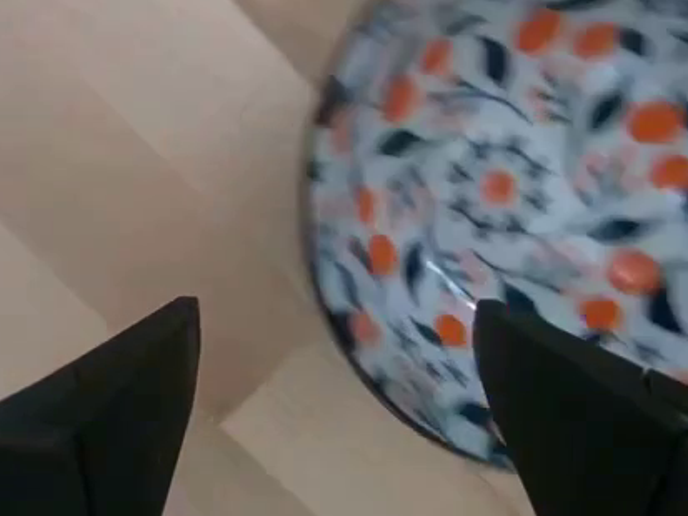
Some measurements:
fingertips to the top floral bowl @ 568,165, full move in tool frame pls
Right: 6.7 cm; up: 2.4 cm; forward: 5.4 cm

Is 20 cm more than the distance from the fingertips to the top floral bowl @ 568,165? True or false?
True

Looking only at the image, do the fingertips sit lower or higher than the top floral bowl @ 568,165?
Lower

